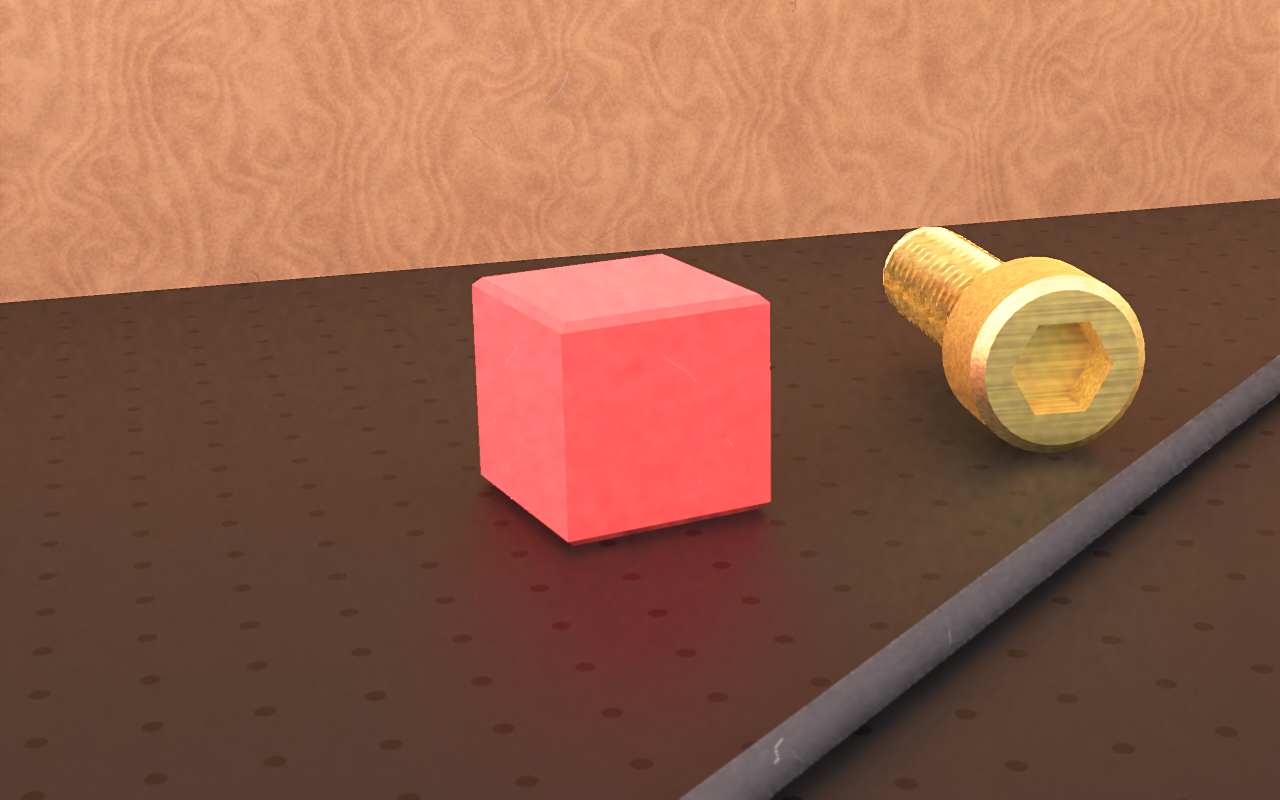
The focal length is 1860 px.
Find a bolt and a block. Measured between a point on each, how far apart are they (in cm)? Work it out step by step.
Bolt: at (1020, 338), depth: about 30.8 cm
Block: at (623, 395), depth: about 27.7 cm
Offset across the image: about 6.6 cm
Depth offset = 30.8 - 27.7 = 3.1 cm
Straight-line distance = sqrt(offset across the image^2 + depth offset^2) = sqrt(6.6^2 + 3.1^2) = 7.3 cm
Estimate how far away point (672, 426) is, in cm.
28.2
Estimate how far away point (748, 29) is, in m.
0.465
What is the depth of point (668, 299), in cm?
28.2
